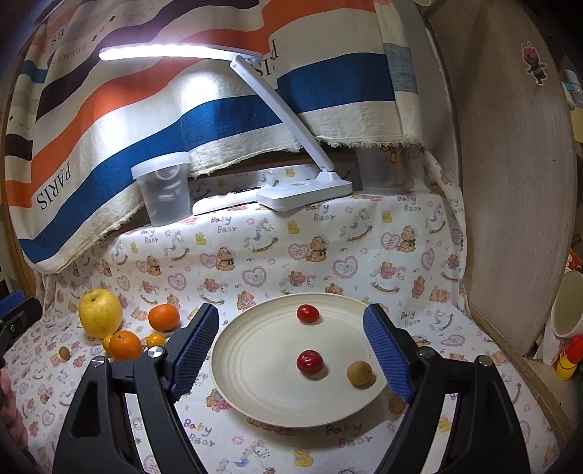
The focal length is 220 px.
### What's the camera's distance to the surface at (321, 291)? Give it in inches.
Roughly 12.7 in.

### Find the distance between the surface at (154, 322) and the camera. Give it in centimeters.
Roughly 26.7 cm.

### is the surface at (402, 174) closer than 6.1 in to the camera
No.

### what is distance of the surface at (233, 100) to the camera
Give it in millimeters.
Roughly 294 mm.

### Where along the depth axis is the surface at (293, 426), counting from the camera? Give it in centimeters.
Roughly 12.5 cm.

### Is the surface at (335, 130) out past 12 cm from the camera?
Yes.

